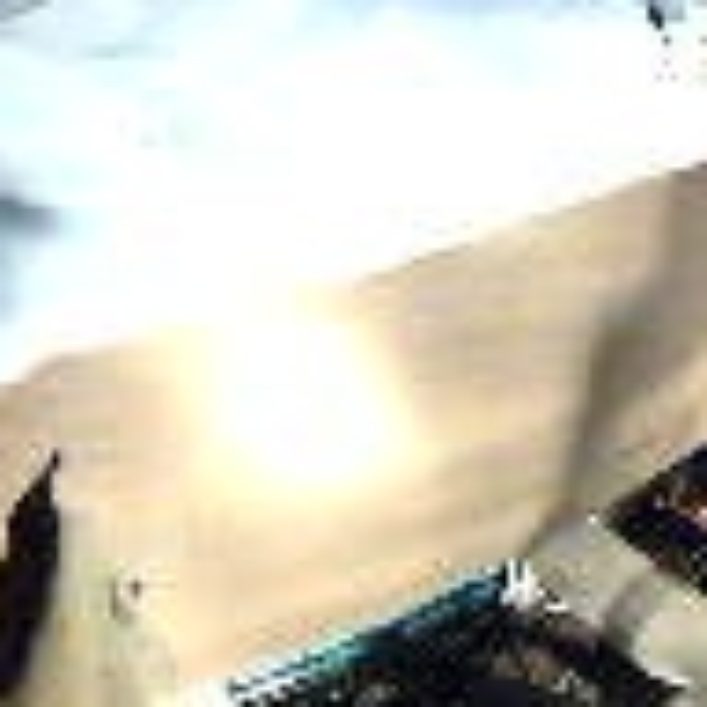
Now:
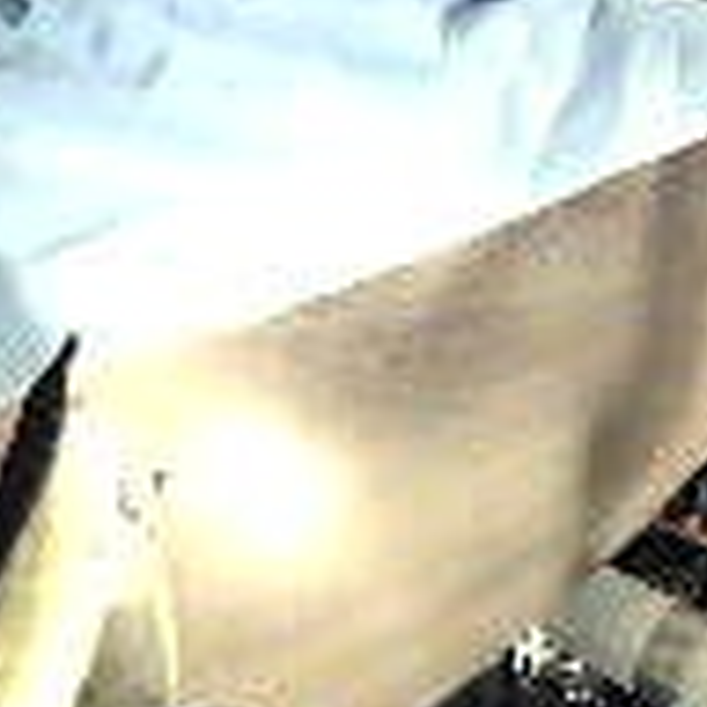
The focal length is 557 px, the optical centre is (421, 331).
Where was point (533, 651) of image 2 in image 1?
[524, 589]
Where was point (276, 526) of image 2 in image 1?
[335, 428]
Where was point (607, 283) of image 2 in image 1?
[617, 278]
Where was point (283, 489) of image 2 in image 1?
[345, 402]
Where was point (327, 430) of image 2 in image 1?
[381, 364]
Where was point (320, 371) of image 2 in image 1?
[382, 322]
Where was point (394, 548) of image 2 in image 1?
[417, 460]
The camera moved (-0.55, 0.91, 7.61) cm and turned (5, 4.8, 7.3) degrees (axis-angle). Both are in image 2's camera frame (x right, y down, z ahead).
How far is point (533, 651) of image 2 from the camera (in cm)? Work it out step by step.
Same point in image 1: (524, 589)
Lens distortion: too large to triangulate
Estimated depth ≈ 51.2 cm
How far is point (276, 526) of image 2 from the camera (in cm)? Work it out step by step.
Same point in image 1: (335, 428)
Lens distortion: too large to triangulate
Estimated depth ≈ 19.0 cm
